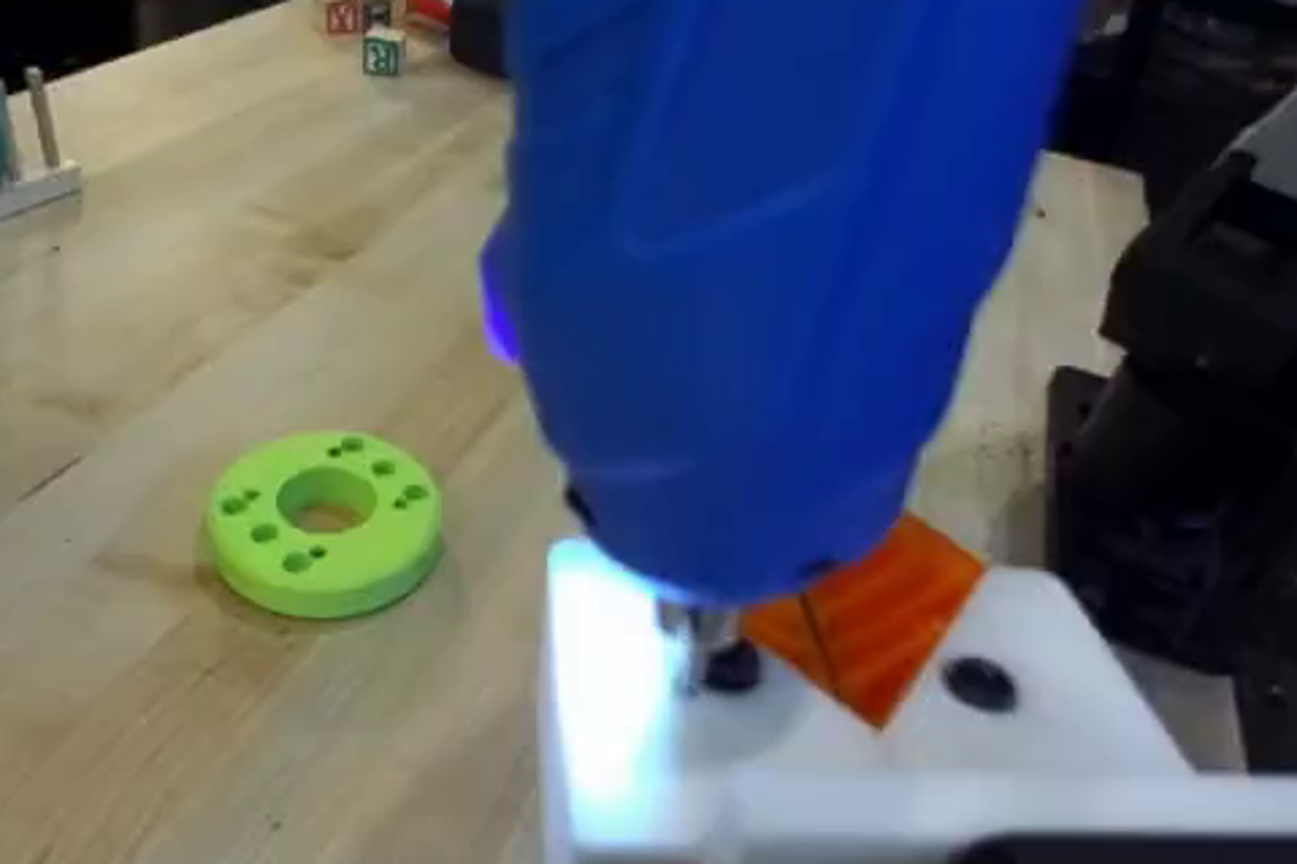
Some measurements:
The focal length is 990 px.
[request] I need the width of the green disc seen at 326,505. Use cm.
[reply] 8.5 centimeters
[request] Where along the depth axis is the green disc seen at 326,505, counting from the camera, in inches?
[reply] 15.6 inches
